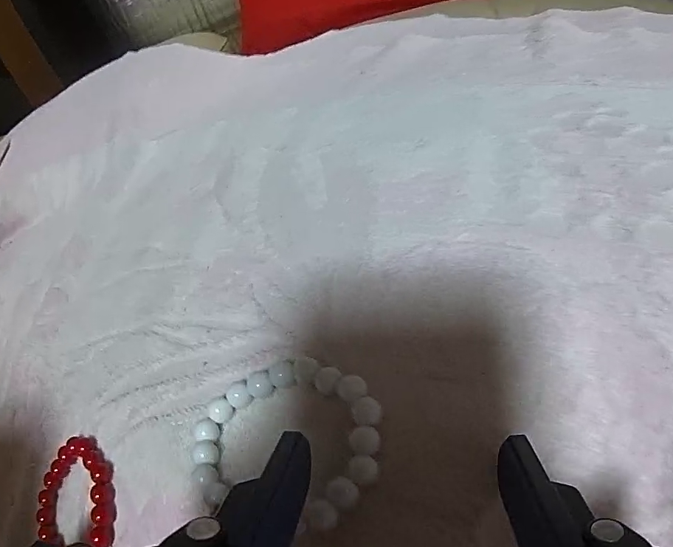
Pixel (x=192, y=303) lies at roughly 208 mm from the camera.
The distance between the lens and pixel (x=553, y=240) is 157 mm.
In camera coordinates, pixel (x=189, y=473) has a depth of 146 mm.
